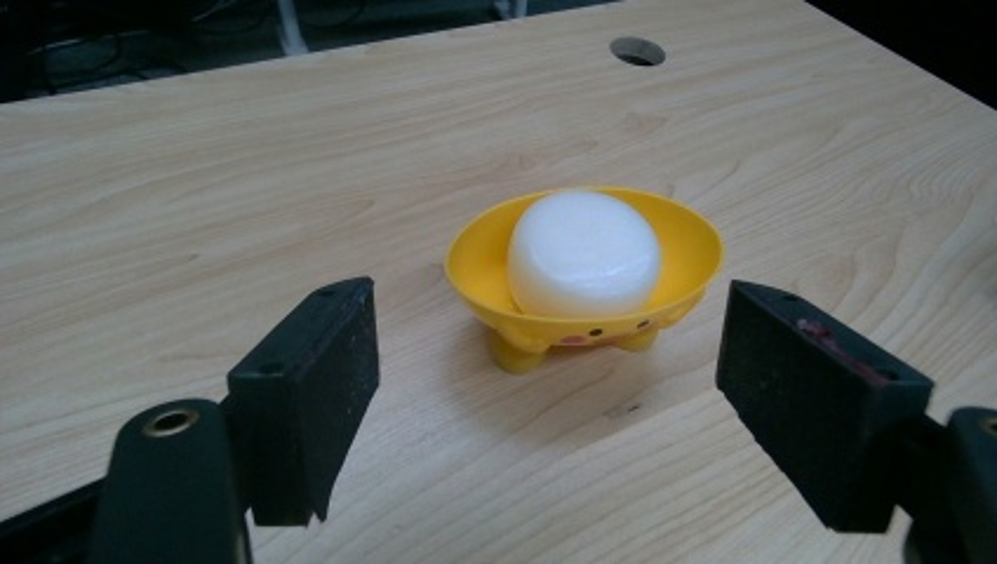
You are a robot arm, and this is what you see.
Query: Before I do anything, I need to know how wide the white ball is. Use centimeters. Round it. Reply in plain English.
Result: The real-world width of the white ball is close to 6 cm.
